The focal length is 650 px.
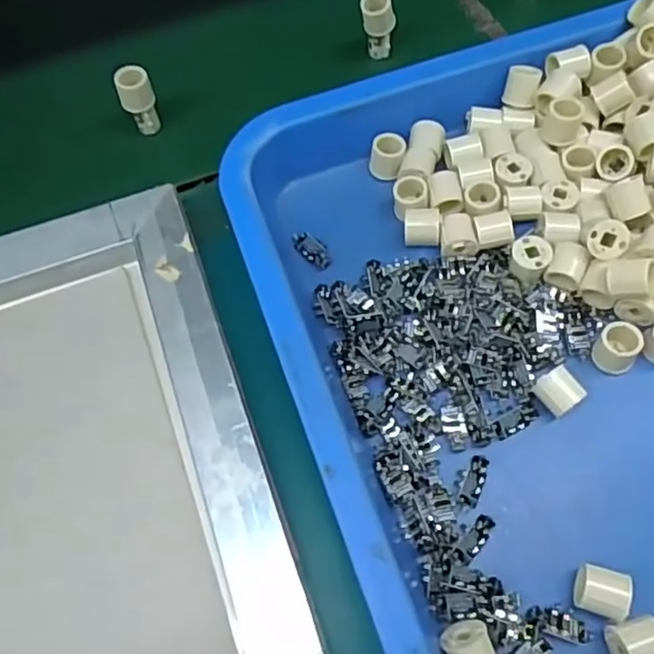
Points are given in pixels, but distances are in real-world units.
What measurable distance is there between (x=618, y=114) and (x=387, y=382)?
8.20 inches

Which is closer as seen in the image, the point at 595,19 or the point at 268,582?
the point at 268,582

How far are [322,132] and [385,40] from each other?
0.102 metres

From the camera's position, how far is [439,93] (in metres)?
0.374

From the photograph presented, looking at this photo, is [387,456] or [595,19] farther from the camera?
[595,19]

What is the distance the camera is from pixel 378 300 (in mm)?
338

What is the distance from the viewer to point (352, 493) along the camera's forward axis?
27.4 centimetres

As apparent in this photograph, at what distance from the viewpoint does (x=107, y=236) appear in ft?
1.151

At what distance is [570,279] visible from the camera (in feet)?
1.082

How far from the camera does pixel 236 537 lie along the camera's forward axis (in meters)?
0.286

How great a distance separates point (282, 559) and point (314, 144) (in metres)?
0.225

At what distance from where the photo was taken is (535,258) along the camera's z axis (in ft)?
1.088

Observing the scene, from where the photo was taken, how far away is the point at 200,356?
1.043 ft

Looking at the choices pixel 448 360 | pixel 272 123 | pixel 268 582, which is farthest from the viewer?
pixel 272 123

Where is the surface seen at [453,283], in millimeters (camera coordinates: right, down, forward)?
(66, -23, 338)

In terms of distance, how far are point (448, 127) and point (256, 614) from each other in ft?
0.935

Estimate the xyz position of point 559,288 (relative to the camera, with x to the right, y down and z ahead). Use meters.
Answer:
(0.120, -0.020, 0.335)

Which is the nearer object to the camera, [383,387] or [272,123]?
[383,387]

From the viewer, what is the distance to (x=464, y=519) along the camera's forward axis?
29.6 centimetres

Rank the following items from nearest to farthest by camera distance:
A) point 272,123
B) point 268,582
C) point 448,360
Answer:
point 268,582, point 448,360, point 272,123

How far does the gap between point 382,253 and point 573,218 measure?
0.102m

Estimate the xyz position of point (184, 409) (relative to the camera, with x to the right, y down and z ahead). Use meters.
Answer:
(-0.068, 0.040, 0.311)
